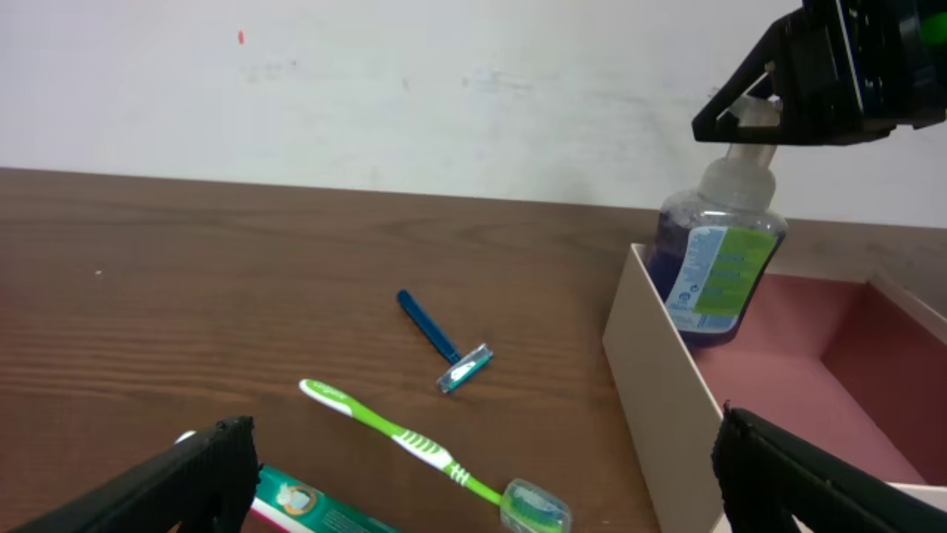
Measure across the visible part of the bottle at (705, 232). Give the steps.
Real size ≈ 7.2 cm
Opposite edges: (660, 210), (765, 263)
Apparent size = √((765 − 660)² + (263 − 210)²) = 118 px
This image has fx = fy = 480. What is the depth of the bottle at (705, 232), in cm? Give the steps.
Distance from the camera = focal length × real size ÷ apparent size = 480 × 7.2 ÷ 118 = 29.3 cm
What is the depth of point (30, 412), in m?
0.28
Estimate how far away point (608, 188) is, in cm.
62.8
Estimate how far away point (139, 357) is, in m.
0.33
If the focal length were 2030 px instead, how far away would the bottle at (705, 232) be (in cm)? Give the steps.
Distance from the camera = focal length × real size ÷ apparent size = 2030 × 7.2 ÷ 118 = 123.9 cm
